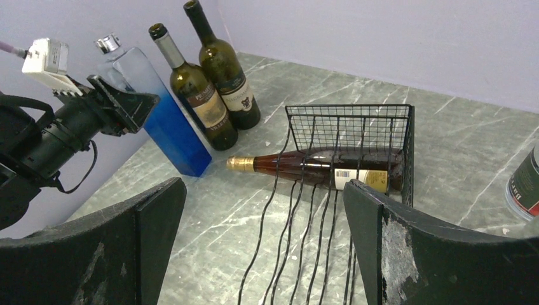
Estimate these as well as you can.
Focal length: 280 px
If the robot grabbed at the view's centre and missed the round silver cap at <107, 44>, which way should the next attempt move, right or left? left
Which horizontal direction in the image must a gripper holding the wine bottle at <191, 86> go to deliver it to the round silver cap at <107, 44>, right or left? left
